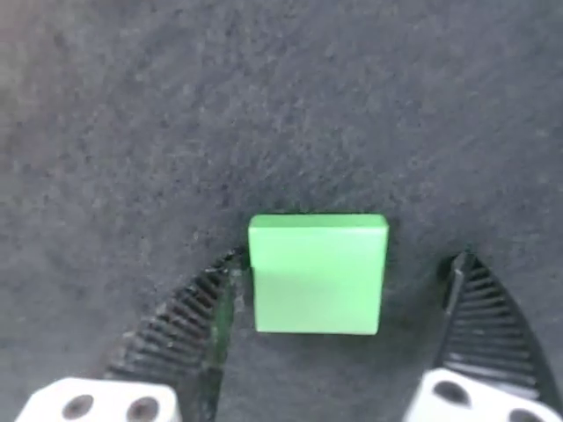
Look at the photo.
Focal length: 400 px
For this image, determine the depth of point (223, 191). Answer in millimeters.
118

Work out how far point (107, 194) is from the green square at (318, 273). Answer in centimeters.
6.8

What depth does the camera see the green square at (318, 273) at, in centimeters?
12.1

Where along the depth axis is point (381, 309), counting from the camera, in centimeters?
13.5

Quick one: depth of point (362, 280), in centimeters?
12.1

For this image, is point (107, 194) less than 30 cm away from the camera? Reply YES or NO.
YES.

